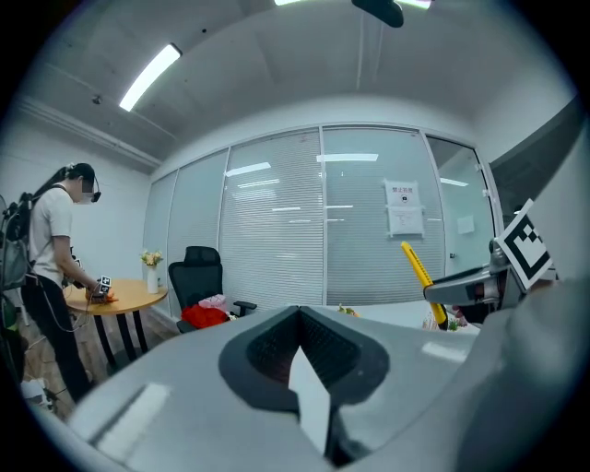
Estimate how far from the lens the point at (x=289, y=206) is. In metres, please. 1.189 m
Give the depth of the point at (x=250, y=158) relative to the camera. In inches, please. 53.0 in
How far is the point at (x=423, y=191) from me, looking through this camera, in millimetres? 941 mm
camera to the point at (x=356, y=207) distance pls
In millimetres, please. 1072 mm
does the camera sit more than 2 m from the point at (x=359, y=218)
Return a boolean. false
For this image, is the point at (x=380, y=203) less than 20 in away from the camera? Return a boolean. false
